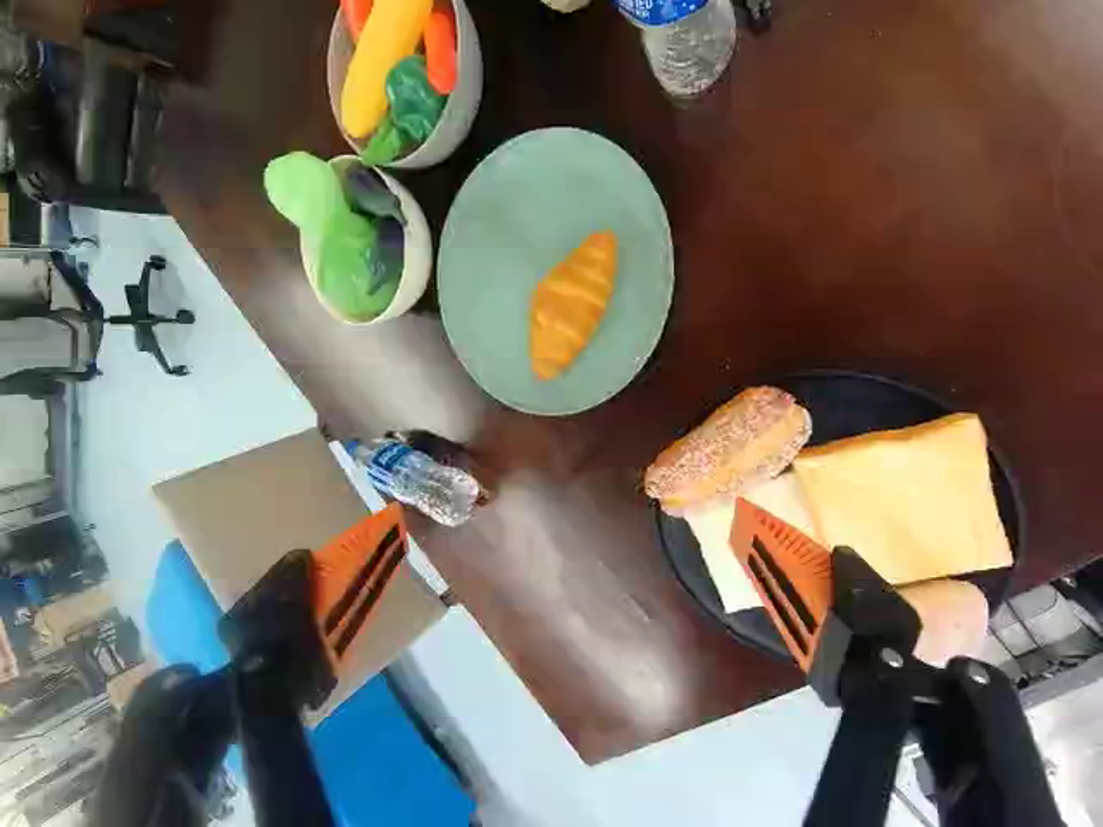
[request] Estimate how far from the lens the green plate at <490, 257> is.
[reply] That's 42.4cm.
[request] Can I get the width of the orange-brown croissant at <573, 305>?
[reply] I'd say 6.6cm.
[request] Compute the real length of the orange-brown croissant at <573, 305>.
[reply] Around 13.0cm, longest side.
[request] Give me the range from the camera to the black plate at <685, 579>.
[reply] Looks like 39.6cm.
